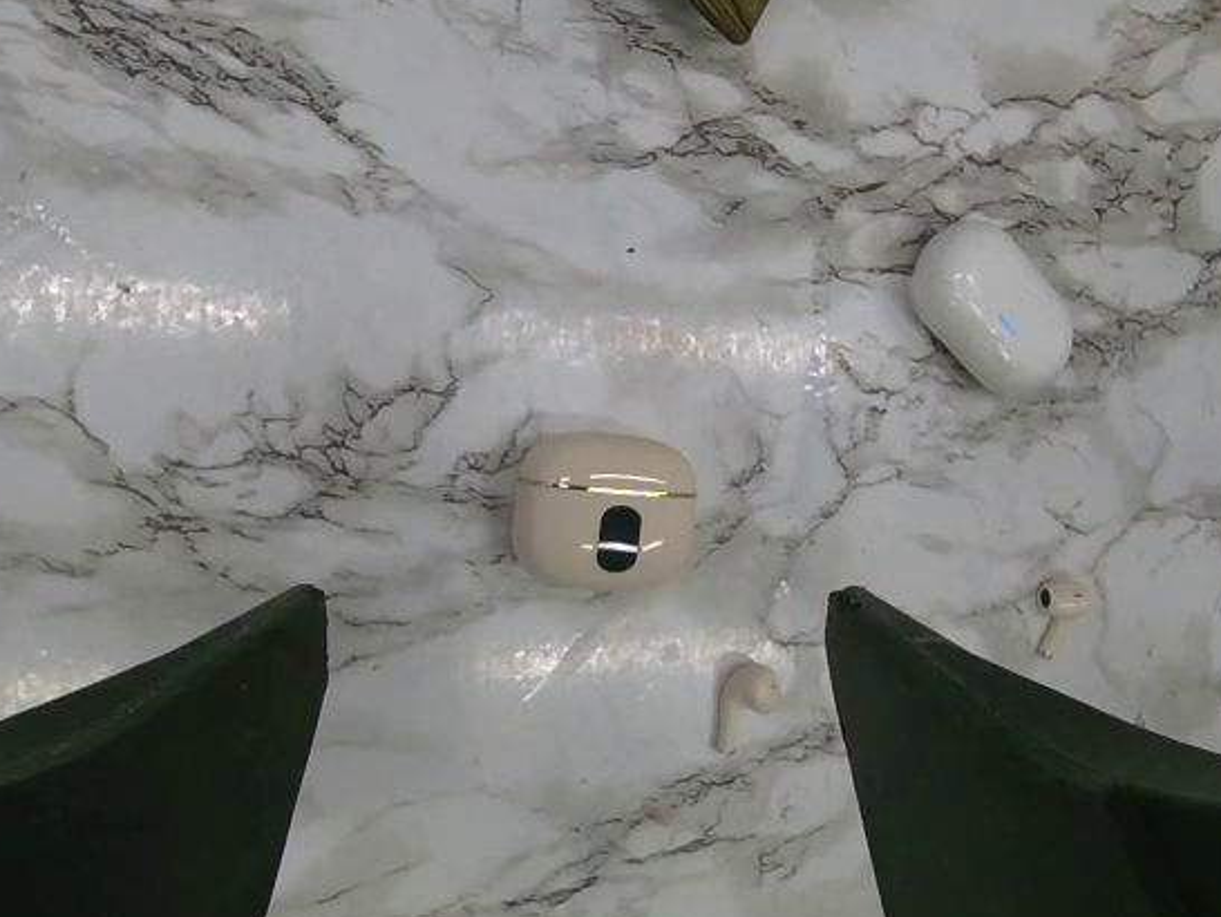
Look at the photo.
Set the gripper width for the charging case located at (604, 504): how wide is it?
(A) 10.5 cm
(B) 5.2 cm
B
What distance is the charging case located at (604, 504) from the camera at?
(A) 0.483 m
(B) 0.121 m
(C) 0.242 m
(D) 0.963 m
C
